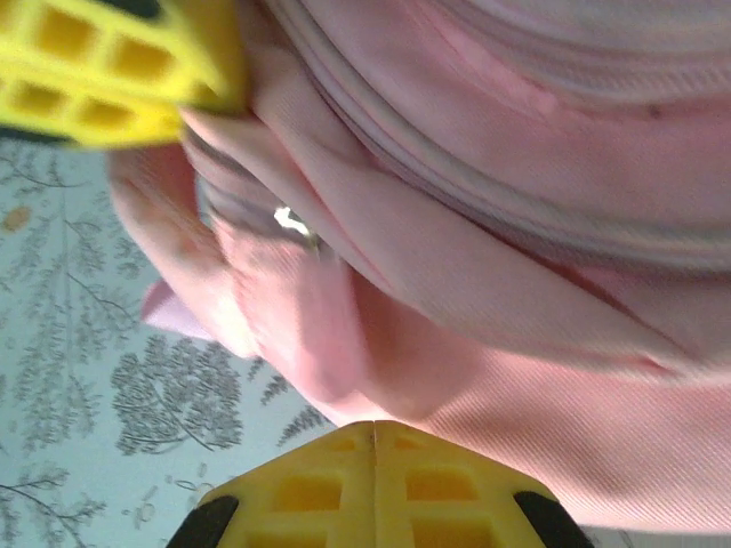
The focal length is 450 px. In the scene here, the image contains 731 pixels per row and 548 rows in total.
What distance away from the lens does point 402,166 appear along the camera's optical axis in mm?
95

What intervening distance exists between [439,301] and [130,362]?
0.579 ft

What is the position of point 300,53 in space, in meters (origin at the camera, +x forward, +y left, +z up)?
(0.104, 0.016, 0.052)

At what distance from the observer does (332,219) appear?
0.092 metres

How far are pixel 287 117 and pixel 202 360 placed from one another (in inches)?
5.24

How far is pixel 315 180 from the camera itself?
0.092 m

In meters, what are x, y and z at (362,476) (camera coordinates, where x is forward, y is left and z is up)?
(0.068, 0.001, -0.031)

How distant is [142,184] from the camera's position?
11.6 cm

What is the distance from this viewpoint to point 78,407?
7.97 inches

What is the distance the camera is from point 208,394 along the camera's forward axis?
7.34 inches

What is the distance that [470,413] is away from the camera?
93mm

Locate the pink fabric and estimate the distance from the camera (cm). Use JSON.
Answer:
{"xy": [514, 343], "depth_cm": 8.3}

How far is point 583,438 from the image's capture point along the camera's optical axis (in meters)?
0.086

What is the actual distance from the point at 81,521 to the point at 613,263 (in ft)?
0.702

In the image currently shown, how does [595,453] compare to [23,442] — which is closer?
[595,453]

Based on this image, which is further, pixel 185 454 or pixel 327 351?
pixel 185 454

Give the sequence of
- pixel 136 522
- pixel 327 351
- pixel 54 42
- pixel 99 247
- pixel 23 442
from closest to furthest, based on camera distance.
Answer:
pixel 54 42, pixel 327 351, pixel 136 522, pixel 23 442, pixel 99 247

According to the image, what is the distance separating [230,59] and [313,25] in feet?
0.073
